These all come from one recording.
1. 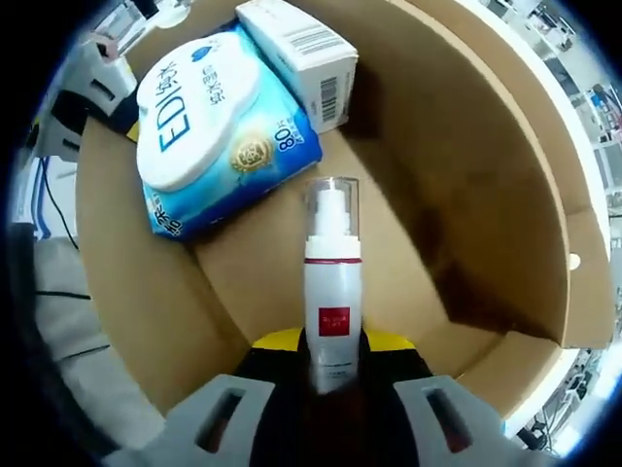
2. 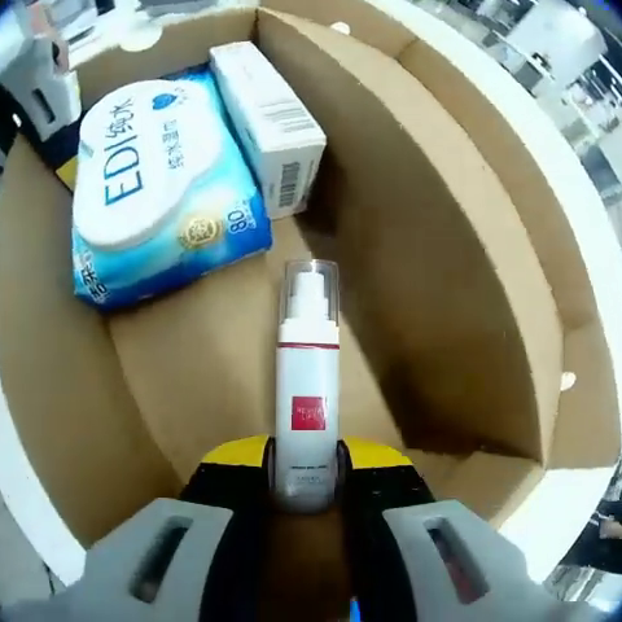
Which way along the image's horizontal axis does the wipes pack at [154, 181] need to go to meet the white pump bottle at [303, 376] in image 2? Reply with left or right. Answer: right
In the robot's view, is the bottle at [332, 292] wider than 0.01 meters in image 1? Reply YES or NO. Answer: YES.
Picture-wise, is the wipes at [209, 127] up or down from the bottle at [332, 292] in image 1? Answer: up
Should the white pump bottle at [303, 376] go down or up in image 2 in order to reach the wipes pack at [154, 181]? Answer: up
